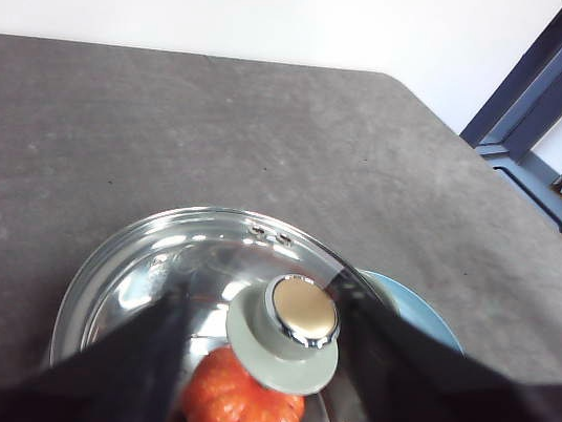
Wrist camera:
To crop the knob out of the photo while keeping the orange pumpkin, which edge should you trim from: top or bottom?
Top
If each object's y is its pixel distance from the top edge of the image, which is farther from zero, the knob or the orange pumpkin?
The orange pumpkin
